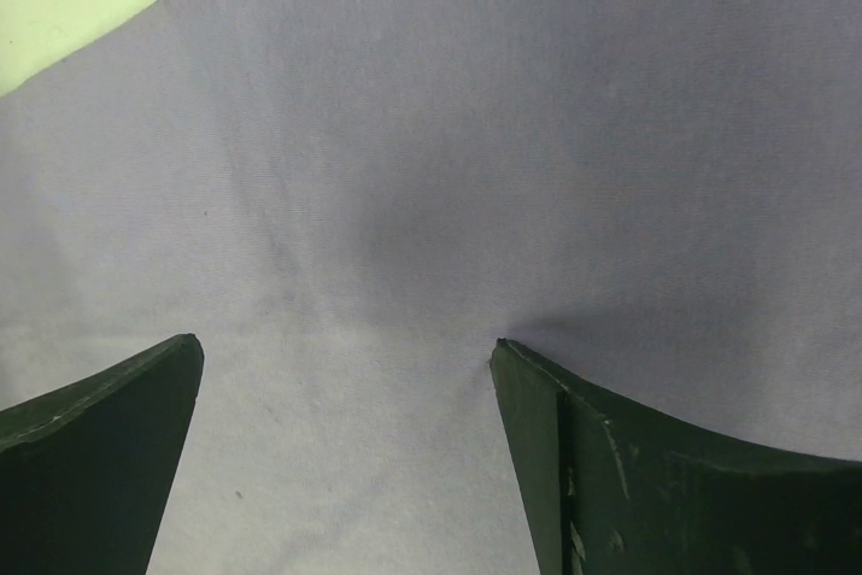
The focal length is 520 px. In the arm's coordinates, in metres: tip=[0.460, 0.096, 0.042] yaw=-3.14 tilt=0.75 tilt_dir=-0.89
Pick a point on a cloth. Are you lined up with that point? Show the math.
Cloth: at (347, 186)
Where the gripper would land if lowered vertically: (390, 321)
Error right in the picture ~ -0.015 m
Error up in the picture ~ 0.043 m
Picture right, in the arm's axes = (cos(yaw), sin(yaw)) = (cos(-3.14), sin(-3.14)) = (-1.000, -0.002)
Picture up, in the arm's axes = (-sin(yaw), cos(yaw)) = (0.002, -1.000)
Move = error right * picture right + error up * picture up = -0.015 * (-1.000, -0.002) + 0.043 * (0.002, -1.000) = (0.015, -0.043) m
Target = tip + move = (0.460, 0.096) + (0.015, -0.043) = (0.475, 0.053) m
Length of the move = sqrt(0.015**2 + (-0.043)**2) = 0.046 m
Lined up (within 0.02 m)? 0.046 >= 0.02, so no
